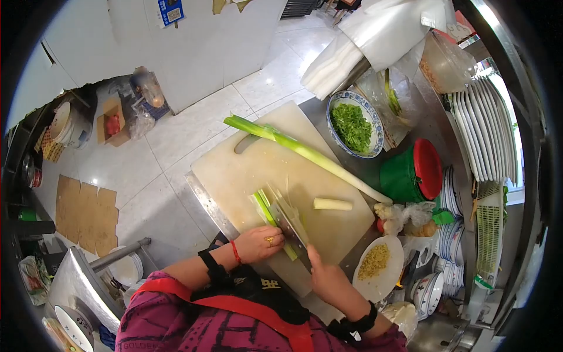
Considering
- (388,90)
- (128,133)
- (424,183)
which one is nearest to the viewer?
(424,183)

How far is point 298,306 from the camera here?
31.0 cm

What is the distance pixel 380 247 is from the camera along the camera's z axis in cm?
46.3

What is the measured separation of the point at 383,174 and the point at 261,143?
0.409 metres

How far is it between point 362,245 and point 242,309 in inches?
16.15

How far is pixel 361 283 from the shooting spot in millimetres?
453

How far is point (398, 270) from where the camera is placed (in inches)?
18.06

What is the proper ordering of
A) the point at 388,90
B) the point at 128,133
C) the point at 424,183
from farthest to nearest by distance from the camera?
the point at 128,133 → the point at 388,90 → the point at 424,183

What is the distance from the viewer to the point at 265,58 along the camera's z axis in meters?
1.247

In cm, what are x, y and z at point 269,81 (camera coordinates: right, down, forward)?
(-6.5, -80.8, 130.0)

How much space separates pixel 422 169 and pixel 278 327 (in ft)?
1.671

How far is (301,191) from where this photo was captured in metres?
0.443

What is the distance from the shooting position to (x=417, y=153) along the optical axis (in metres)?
0.385

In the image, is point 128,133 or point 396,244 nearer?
point 396,244

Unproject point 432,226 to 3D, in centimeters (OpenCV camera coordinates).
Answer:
(46.0, 13.3, 37.7)

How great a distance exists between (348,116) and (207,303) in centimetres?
55.7

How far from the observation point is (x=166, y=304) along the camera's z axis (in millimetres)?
182

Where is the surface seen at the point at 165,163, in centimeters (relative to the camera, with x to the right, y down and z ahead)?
(-74.2, -11.7, 103.3)

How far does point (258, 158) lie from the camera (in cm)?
42.4

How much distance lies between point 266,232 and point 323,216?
6.42 inches

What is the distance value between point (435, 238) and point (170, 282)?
87.2cm

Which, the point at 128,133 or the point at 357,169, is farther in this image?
the point at 128,133
